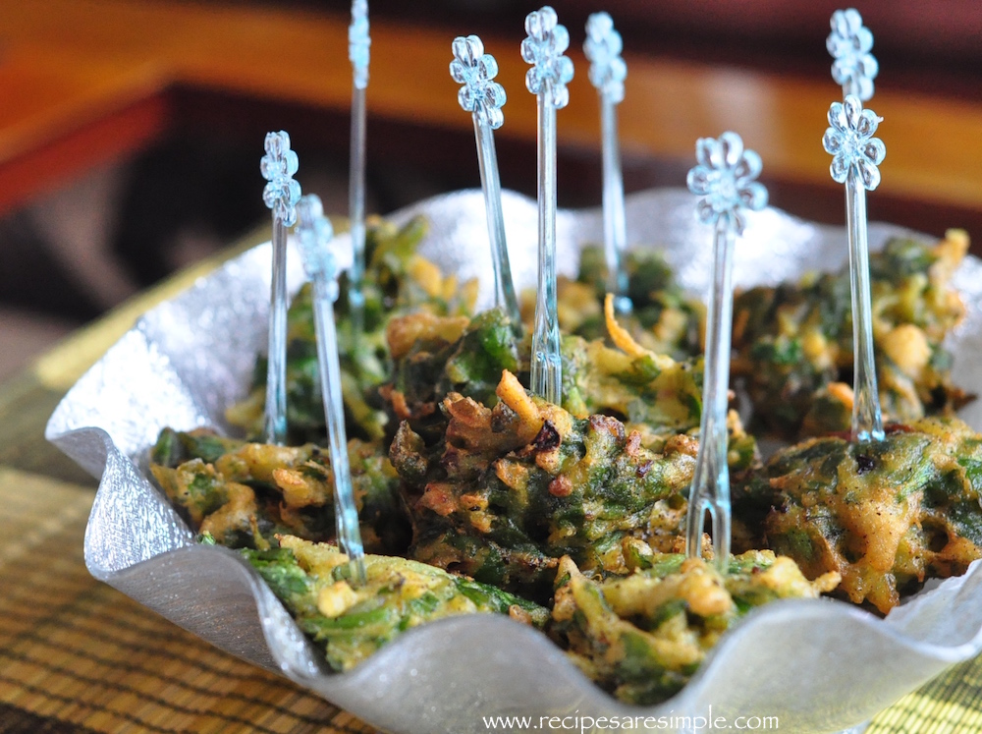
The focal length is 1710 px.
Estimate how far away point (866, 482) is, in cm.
29.2
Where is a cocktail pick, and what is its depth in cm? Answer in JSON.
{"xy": [727, 218], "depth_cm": 25.8}
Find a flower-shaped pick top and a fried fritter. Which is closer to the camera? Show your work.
Flower-shaped pick top: at (726, 180), depth ≈ 25.5 cm
Fried fritter: at (534, 490), depth ≈ 28.1 cm
Compare the depths: 25.5 < 28.1
Answer: flower-shaped pick top
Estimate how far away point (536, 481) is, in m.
0.281
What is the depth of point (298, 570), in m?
0.272
